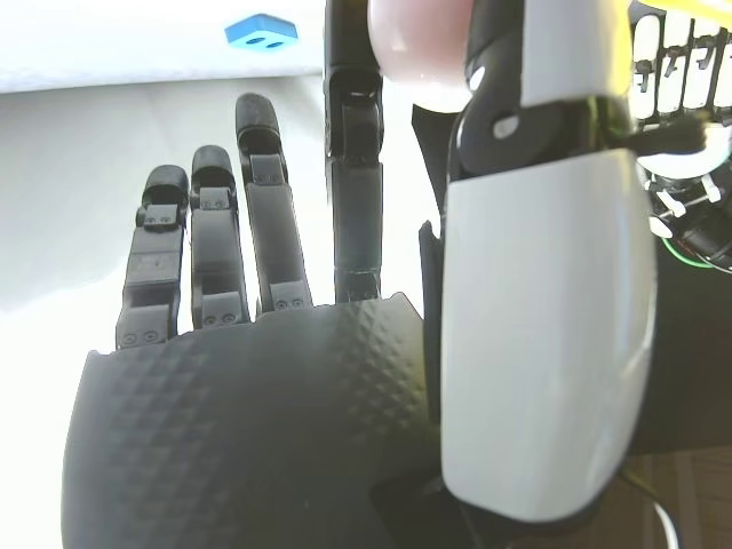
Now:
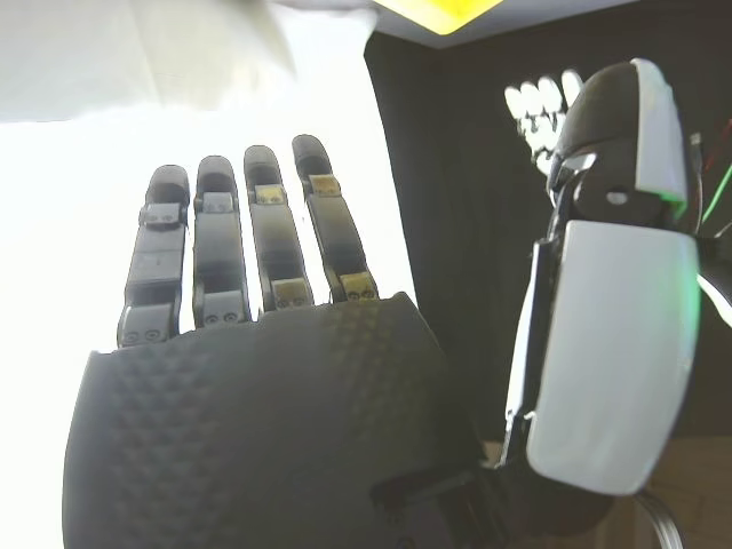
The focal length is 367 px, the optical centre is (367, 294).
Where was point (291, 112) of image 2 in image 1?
[317, 193]
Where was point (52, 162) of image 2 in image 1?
[70, 332]
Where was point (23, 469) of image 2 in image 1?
out of view
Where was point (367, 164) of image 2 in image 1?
[400, 226]
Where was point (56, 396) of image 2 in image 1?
out of view
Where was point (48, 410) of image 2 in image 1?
out of view
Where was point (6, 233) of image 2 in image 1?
[34, 425]
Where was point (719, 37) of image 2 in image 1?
out of view
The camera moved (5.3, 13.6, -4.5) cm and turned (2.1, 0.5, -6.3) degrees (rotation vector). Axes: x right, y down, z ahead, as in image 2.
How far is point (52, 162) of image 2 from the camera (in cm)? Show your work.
Same point in image 1: (70, 332)
Lens distortion: too large to triangulate
Depth by eye ~ 32.1 cm
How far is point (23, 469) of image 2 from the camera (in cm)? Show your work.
Same point in image 1: out of view, so can't triangulate
Depth by eye ~ 32.3 cm
